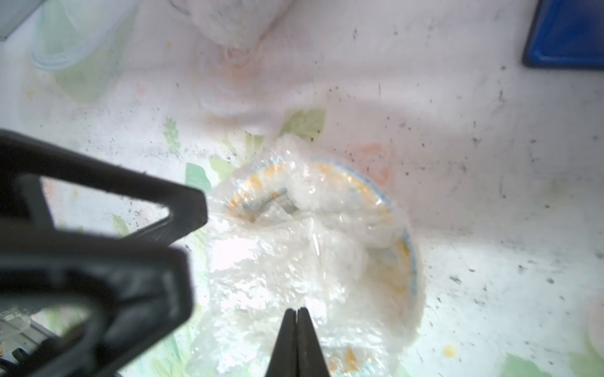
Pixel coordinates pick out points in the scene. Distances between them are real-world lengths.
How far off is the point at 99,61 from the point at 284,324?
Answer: About 344 millimetres.
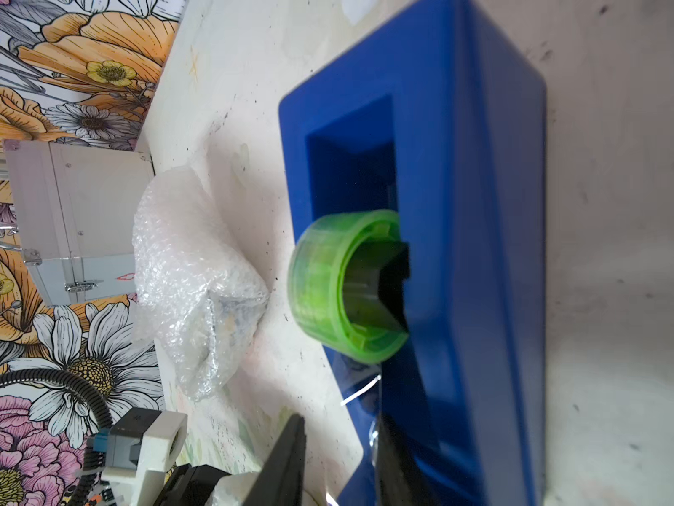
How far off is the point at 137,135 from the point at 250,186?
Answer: About 506 millimetres.
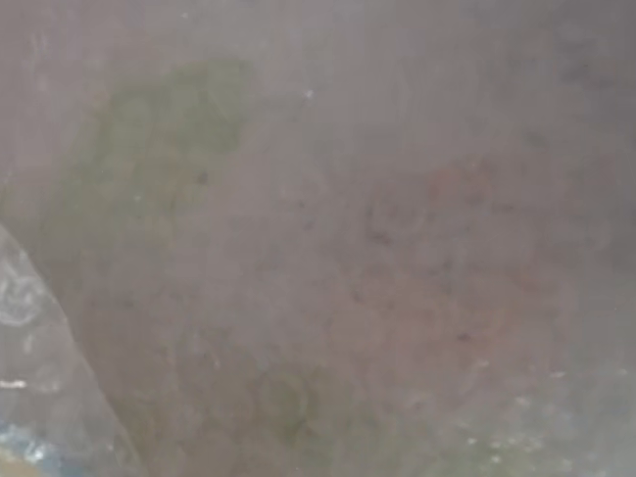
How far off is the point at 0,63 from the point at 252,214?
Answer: About 64 millimetres.
